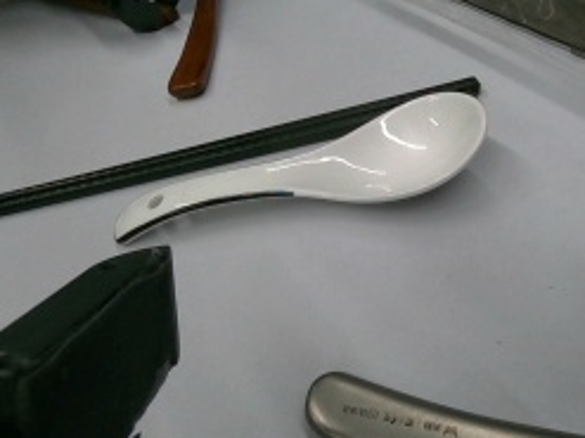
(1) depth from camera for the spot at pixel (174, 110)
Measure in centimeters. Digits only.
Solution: 23.9
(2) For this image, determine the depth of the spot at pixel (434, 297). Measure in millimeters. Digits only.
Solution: 147
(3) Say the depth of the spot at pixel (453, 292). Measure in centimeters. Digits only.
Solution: 14.6
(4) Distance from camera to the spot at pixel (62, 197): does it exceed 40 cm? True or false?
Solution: False.
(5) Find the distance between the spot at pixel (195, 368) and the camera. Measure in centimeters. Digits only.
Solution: 15.3
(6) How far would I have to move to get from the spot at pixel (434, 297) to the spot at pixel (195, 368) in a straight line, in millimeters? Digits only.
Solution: 72
